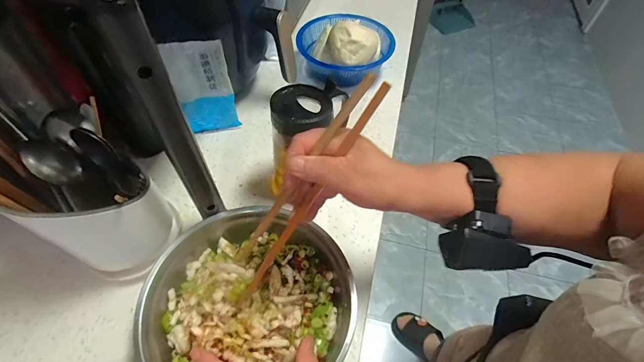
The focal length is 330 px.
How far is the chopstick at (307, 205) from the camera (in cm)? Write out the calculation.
Opposite edges: (382, 82), (236, 302)
Real size ≈ 24.0 cm
Size in pixels = √((382 - 236)² + (302 - 82)²) = 264 px
Distance from the camera = focal length × real size / size in pixels = 330 × 24.0 / 264 = 30.0 cm
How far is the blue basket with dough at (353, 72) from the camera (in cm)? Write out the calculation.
Opposite edges: (295, 43), (396, 43)
Real size ≈ 19.1 cm
Size in pixels = 396 - 295 = 101 px
Distance from the camera = focal length × real size / size in pixels = 330 × 19.1 / 101 = 62.4 cm
